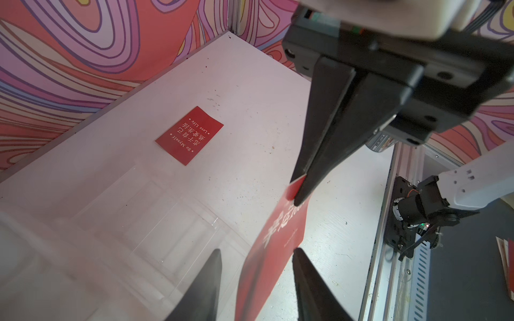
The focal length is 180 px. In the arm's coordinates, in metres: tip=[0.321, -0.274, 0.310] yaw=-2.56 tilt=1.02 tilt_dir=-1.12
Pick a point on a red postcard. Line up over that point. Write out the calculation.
Red postcard: pixel (188, 136)
Going straight down, the gripper lands at: (227, 267)
Error right in the image ~ -0.121 m
Error up in the image ~ 0.271 m
Image right, in the arm's axes = (cos(yaw), sin(yaw)) = (cos(-2.56), sin(-2.56)) = (-0.836, -0.549)
Image up, in the arm's axes = (-sin(yaw), cos(yaw)) = (0.549, -0.836)
Move = error right * image right + error up * image up = -0.121 * (-0.836, -0.549) + 0.271 * (0.549, -0.836) = (0.250, -0.160) m
Goal = tip + move = (0.321, -0.274) + (0.250, -0.160) = (0.571, -0.434) m
Distance to move = sqrt(0.250**2 + (-0.160)**2) = 0.297 m
Lined up already (within 0.02 m)? 0.297 >= 0.02, so no
